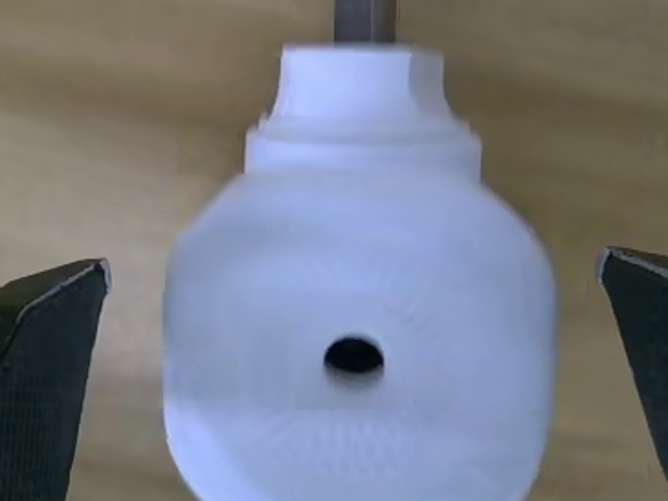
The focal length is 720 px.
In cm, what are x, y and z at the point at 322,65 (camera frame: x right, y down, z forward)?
(-0.2, -2.6, 10.0)

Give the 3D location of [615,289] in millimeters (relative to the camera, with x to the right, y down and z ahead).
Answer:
(38, 5, 98)

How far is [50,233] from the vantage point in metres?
0.13

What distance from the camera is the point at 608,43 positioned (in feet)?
0.41

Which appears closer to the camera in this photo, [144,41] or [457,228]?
[457,228]

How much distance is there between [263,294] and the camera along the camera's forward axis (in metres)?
0.09

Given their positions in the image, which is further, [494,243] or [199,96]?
[199,96]

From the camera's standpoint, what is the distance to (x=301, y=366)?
0.09m

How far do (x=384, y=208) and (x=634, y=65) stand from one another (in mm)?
66

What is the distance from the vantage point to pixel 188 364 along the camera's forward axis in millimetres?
96

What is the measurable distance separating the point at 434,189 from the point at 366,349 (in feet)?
0.07

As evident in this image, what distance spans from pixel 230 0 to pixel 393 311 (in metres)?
0.07

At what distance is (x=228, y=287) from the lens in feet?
0.30

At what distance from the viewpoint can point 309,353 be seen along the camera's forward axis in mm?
92

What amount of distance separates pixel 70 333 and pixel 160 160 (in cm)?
5.3

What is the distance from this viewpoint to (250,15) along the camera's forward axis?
0.409 feet

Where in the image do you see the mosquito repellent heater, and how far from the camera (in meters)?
(360, 371), 0.094 meters
